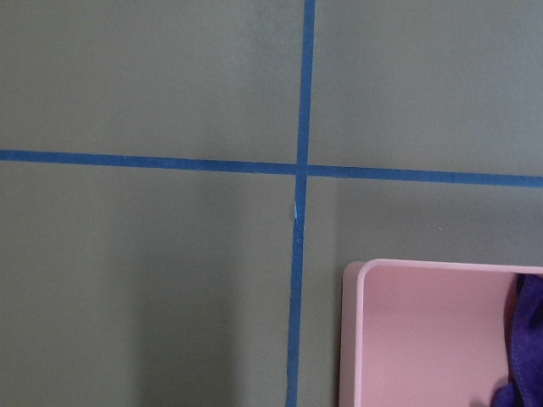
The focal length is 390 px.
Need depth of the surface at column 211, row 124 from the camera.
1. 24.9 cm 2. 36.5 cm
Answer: 2.
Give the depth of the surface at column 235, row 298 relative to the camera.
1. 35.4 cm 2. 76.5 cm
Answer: 1.
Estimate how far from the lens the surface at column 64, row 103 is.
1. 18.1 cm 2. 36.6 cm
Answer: 2.
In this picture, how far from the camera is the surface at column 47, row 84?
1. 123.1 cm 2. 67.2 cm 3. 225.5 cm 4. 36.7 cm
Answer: 4.
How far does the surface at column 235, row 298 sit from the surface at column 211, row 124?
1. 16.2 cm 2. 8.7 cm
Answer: 1.
